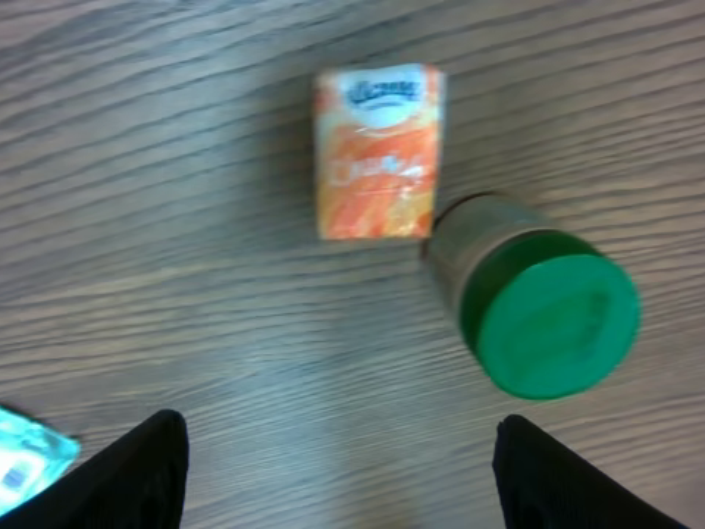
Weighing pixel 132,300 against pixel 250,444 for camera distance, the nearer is pixel 132,300.
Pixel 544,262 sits 173 mm from the camera.
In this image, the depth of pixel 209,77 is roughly 211 mm.
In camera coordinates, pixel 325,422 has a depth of 294 mm.
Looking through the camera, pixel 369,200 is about 215 mm away.
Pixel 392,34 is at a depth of 213 mm.
